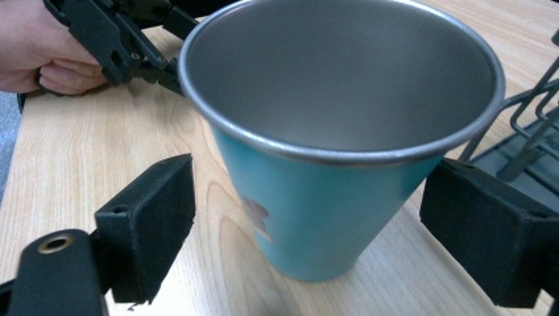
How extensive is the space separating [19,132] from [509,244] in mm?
306

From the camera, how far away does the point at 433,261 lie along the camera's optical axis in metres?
0.152

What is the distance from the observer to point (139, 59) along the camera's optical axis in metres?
0.183

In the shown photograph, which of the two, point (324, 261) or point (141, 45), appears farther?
point (141, 45)

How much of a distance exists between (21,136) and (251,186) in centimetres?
23.8

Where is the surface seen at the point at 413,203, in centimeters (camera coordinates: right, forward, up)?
(8.2, 17.5, -2.8)

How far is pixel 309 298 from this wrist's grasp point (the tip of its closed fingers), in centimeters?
7.0

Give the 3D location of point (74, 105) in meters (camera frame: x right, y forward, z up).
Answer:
(-0.176, 0.245, 0.045)

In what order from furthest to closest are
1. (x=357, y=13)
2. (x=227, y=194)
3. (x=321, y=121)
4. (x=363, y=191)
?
(x=227, y=194) → (x=321, y=121) → (x=357, y=13) → (x=363, y=191)

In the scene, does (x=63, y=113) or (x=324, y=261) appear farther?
(x=63, y=113)

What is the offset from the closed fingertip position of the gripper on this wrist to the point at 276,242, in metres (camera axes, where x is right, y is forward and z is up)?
(-0.010, 0.002, -0.028)

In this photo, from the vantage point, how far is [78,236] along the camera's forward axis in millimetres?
61

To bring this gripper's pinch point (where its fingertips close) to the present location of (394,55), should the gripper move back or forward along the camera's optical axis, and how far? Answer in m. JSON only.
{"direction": "back", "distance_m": 0.021}

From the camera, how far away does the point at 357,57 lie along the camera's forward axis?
97 mm

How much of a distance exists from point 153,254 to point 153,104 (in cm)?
20.2

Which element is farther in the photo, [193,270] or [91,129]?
[91,129]

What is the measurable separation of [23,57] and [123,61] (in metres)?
0.094

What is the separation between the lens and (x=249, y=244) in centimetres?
16.0

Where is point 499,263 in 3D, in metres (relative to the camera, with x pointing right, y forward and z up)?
(0.052, 0.067, -0.025)

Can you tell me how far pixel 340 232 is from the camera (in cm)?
9.3

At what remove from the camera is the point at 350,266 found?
0.469 ft

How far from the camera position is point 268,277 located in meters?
0.149

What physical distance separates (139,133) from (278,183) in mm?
184

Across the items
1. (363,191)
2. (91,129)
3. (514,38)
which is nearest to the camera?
(363,191)

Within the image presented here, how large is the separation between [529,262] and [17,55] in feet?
0.998

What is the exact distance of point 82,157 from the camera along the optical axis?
206 mm

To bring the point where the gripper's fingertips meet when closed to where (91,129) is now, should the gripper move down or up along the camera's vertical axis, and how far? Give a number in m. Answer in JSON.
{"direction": "up", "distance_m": 0.029}
